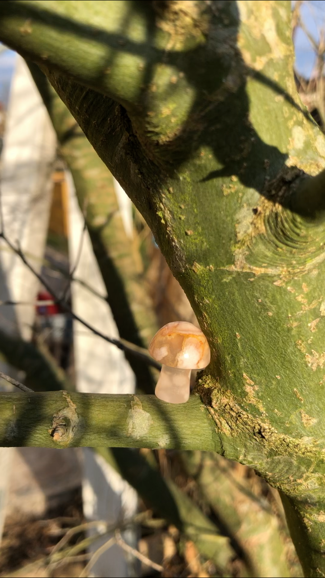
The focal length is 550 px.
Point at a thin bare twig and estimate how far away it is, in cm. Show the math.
Position in the image: (78, 254)
Endpoints: (65, 298), (86, 203)
Size in pixels = √((86 − 65)² + (298 − 203)²) = 97 px
Actual size ≈ 5.7 cm
Distance = focal length × actual size ÷ size in pixels = 550 × 5.7 ÷ 97 = 32.3 cm
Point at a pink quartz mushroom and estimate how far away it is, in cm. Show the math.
Position in the image: (178, 359)
Endpoints: (170, 403), (184, 321)
Size in pixels = √((184 − 170)² + (403 − 321)²) = 83 px
Actual size ≈ 3.1 cm
Distance = focal length × actual size ÷ size in pixels = 550 × 3.1 ÷ 83 = 20.5 cm
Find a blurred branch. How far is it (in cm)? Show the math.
Position in the image: (104, 231)
Endpoints: (30, 62), (152, 391)
Size in pixels = √((152 − 30)² + (391 − 62)²) = 351 px
Actual size ≈ 25.0 cm
Distance = focal length × actual size ÷ size in pixels = 550 × 25.0 ÷ 351 = 39.2 cm
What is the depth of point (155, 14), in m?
0.15
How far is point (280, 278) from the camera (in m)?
0.18
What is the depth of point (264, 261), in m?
0.18
